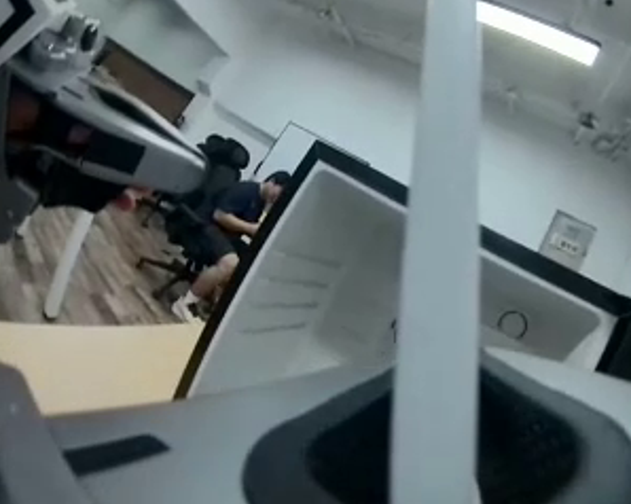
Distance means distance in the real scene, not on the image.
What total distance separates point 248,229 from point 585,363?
234.0 cm

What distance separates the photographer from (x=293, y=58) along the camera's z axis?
12.970ft

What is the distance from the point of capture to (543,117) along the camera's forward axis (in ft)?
8.086

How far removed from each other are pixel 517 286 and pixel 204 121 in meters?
4.949

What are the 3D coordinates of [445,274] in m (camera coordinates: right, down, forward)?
(0.028, 0.006, 0.068)

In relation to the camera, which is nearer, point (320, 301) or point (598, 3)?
point (320, 301)

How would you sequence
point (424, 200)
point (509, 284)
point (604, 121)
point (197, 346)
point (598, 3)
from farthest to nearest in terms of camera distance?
1. point (604, 121)
2. point (598, 3)
3. point (197, 346)
4. point (509, 284)
5. point (424, 200)

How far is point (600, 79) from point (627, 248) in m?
1.656

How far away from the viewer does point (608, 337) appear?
21.3cm

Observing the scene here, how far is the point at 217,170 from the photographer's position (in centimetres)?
265.9

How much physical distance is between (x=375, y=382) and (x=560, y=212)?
3.196 metres

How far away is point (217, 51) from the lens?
4.356m

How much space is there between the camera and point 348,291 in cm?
56.7

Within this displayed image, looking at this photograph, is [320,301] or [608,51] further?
[608,51]

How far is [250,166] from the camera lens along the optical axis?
13.339ft

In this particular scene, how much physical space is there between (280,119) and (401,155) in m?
1.649

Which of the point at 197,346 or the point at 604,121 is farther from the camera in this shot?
the point at 604,121

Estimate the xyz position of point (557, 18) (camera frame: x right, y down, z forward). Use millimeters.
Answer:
(1598, -1691, 1423)

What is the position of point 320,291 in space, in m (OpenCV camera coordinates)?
(0.008, 0.064, 0.551)

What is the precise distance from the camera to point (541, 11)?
1483 mm

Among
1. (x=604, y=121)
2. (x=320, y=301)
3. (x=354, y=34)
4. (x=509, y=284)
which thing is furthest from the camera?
(x=354, y=34)

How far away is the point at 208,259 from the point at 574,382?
97.88 inches

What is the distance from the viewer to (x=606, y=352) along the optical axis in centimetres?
21.0
